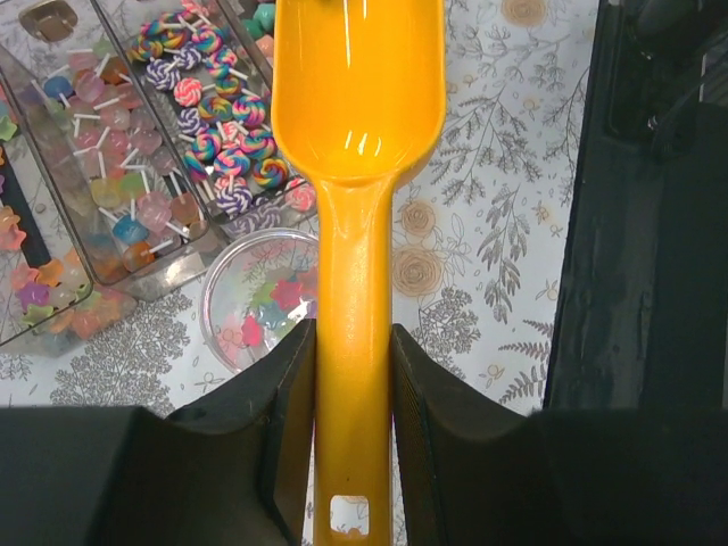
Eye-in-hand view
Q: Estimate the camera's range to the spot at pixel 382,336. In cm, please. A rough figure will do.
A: 13 centimetres.
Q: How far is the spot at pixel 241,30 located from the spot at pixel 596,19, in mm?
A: 306 millimetres.
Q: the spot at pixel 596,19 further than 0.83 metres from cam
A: No.
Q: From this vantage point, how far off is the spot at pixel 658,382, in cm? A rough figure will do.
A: 32 centimetres.
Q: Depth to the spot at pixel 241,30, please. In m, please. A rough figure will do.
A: 0.31 metres.
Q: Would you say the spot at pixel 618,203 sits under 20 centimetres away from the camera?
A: No.
